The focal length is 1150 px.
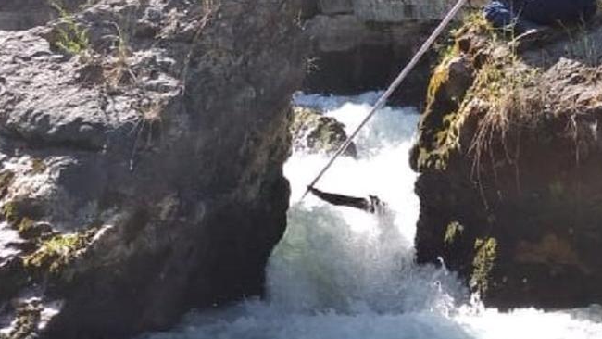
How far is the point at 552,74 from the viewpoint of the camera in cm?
647

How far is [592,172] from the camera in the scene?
6.24 meters

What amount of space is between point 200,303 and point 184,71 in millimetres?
1320

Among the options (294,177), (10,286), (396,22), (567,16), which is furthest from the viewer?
(396,22)

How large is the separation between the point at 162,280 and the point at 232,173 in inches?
29.9

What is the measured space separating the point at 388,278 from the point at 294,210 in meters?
1.12

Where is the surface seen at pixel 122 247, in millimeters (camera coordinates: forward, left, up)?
(5998, 918, -402)

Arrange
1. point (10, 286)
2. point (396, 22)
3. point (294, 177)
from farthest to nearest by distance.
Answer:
point (396, 22)
point (294, 177)
point (10, 286)

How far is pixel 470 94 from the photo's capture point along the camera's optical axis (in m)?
6.77

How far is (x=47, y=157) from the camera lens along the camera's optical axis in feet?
20.2

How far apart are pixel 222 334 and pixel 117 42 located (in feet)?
5.92

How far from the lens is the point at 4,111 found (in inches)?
254

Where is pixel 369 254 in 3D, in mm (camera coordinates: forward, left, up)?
(7390, -442, -541)

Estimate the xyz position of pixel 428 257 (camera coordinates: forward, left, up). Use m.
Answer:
(7.14, -0.79, -0.55)

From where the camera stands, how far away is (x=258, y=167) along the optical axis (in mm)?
6855

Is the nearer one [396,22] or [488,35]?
[488,35]

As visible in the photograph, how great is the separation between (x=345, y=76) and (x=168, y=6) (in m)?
6.93

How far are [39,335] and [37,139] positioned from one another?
1183mm

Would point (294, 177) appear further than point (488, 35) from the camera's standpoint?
Yes

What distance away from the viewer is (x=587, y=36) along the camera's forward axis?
21.6 feet

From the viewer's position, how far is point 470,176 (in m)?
6.68

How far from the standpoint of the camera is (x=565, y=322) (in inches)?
242

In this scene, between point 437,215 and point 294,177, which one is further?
point 294,177
